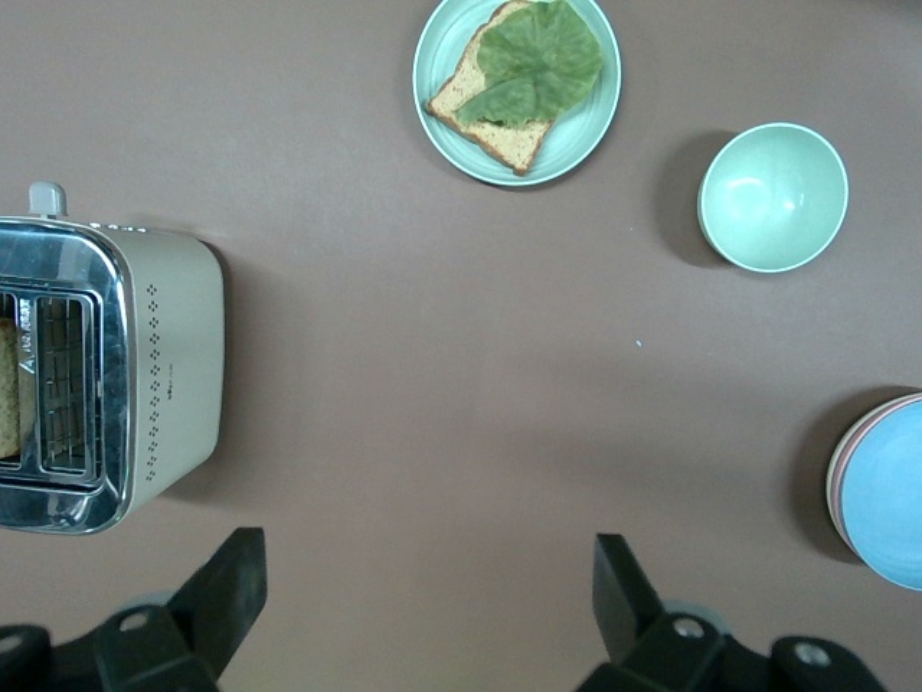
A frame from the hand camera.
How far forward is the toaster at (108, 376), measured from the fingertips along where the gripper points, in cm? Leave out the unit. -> 26.4
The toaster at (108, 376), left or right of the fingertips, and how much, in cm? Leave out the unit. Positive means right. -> -26.5
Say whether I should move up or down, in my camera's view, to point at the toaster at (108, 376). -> up
